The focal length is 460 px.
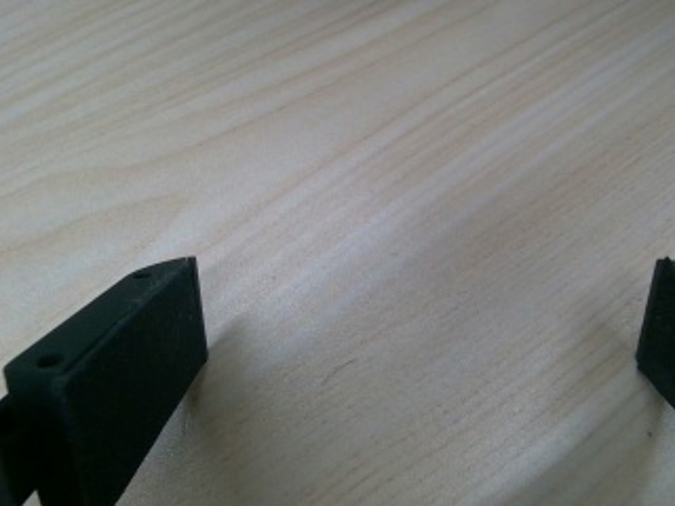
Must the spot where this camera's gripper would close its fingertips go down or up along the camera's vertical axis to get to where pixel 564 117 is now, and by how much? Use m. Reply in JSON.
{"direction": "up", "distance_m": 0.045}

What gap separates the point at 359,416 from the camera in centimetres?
9.3

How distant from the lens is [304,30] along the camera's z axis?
144mm

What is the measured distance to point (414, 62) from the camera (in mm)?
134

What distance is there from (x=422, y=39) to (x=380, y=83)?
2.2cm

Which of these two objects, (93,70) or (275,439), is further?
(93,70)

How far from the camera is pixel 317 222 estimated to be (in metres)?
0.114

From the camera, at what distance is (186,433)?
9.6 centimetres

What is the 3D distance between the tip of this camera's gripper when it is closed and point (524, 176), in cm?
3.9

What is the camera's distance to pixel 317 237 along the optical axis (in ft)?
0.367

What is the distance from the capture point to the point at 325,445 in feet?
0.300

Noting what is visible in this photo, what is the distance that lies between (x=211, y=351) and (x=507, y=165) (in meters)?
0.085

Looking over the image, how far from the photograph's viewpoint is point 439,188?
0.114 metres

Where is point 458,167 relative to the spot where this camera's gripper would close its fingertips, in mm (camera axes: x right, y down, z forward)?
(11, -30, 4)

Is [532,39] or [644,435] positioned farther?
[532,39]

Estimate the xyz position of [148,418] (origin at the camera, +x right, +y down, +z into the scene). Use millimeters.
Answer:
(-29, 25, 73)

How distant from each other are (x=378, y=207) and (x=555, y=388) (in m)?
0.057

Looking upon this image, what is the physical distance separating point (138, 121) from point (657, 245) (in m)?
0.140

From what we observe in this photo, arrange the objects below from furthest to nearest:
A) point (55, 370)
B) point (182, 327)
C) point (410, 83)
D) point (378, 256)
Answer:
1. point (410, 83)
2. point (378, 256)
3. point (182, 327)
4. point (55, 370)

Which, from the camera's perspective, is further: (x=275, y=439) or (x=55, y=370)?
(x=275, y=439)

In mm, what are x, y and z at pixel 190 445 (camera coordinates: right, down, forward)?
(-29, 39, 95)

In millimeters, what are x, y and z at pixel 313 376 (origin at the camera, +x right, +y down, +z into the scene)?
(-5, 26, 98)

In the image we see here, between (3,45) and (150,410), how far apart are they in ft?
0.463

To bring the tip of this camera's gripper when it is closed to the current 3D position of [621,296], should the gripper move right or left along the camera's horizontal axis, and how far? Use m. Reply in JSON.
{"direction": "right", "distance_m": 0.044}

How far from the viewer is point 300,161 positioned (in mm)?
122

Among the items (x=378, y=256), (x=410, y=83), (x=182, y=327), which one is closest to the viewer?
(x=182, y=327)

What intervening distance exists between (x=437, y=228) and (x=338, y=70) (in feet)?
0.195
